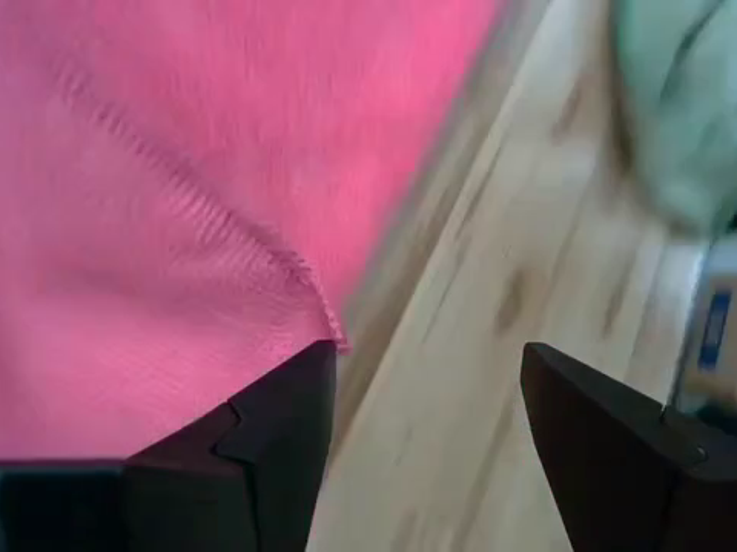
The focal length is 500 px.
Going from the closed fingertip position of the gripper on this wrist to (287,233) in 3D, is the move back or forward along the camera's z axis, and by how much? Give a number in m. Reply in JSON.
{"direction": "forward", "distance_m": 0.040}

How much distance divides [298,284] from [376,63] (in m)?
0.082

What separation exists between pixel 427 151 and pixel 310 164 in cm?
5.2

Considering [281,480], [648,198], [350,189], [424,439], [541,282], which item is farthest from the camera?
[648,198]

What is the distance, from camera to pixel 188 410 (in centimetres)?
13.0

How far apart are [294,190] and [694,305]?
40.5 cm

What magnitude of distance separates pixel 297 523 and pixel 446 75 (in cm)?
17.0

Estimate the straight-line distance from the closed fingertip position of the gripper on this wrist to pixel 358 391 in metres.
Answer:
0.074

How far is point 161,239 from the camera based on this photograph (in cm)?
12.5

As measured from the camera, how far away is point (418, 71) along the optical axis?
0.184 meters

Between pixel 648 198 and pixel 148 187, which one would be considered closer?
pixel 148 187

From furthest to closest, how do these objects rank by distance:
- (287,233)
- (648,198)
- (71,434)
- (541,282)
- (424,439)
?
1. (648,198)
2. (541,282)
3. (424,439)
4. (287,233)
5. (71,434)

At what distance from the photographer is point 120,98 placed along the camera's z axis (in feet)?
0.400

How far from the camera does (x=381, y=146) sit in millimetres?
176

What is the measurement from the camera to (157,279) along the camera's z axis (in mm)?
124

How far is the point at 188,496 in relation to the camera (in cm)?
4.3

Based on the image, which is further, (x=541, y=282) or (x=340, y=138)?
(x=541, y=282)

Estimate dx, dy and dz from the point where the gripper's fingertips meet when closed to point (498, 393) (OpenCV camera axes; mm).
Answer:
(46, 36, 124)

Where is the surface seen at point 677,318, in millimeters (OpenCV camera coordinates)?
(252, 34, 390)

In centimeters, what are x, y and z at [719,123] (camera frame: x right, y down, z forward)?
(28.3, -12.3, 38.4)

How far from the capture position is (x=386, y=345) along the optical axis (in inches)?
7.24

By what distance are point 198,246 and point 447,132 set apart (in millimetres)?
111

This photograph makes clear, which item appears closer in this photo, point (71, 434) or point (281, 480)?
point (281, 480)

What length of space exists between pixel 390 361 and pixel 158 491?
150 millimetres

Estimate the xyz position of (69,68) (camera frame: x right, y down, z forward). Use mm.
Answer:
(-67, -47, 115)

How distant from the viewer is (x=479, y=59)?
0.674 ft

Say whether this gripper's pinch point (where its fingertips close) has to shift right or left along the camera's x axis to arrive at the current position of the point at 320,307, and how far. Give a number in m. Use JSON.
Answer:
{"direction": "left", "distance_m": 0.031}
